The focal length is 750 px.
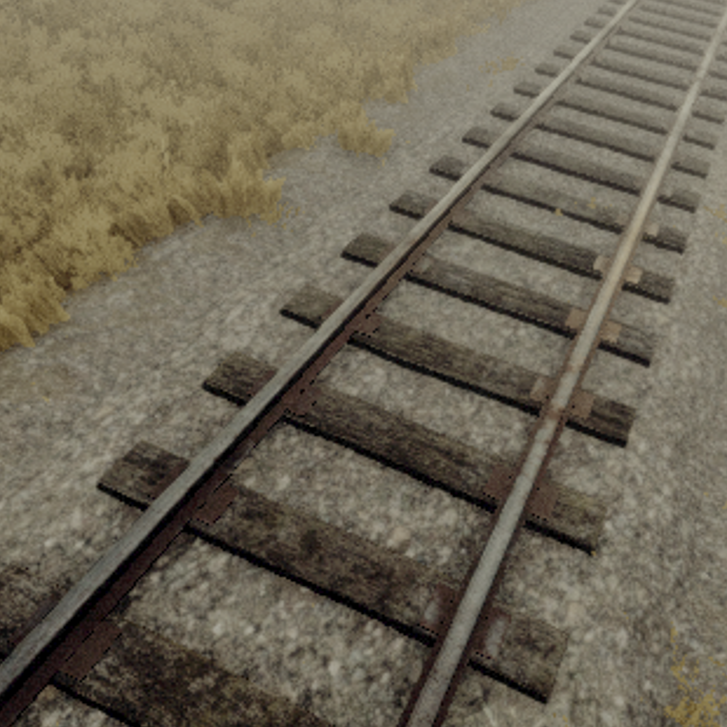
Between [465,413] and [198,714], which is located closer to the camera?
[198,714]

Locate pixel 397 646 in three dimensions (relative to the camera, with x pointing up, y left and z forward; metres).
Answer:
(-1.34, -0.16, 3.40)

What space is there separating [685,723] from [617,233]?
4794 millimetres

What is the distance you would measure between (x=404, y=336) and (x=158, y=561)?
2442 mm

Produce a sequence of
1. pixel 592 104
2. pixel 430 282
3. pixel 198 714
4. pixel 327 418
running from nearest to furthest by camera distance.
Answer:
pixel 198 714, pixel 327 418, pixel 430 282, pixel 592 104

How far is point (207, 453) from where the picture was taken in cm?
391

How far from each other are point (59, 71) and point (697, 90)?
781 centimetres

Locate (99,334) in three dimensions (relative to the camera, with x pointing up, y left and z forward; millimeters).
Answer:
(178, 1822, 5189)

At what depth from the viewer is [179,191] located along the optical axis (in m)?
6.75

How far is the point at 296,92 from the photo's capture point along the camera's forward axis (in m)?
9.60

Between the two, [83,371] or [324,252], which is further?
[324,252]

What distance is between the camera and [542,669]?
11.0 ft

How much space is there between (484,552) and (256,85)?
737 centimetres

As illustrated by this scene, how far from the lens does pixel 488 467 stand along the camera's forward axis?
14.4ft

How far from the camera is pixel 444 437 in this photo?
179 inches

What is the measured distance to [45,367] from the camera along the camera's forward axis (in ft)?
15.9

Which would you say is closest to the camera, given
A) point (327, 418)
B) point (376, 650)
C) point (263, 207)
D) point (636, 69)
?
point (376, 650)

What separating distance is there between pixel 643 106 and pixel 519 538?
7.93 m

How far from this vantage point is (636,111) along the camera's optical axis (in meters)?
10.0

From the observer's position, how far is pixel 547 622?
3.63 metres

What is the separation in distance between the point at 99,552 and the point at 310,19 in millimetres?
10567

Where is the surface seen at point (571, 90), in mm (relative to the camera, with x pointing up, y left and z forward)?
(3472, -2681, 10317)

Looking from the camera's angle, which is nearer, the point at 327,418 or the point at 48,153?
the point at 327,418
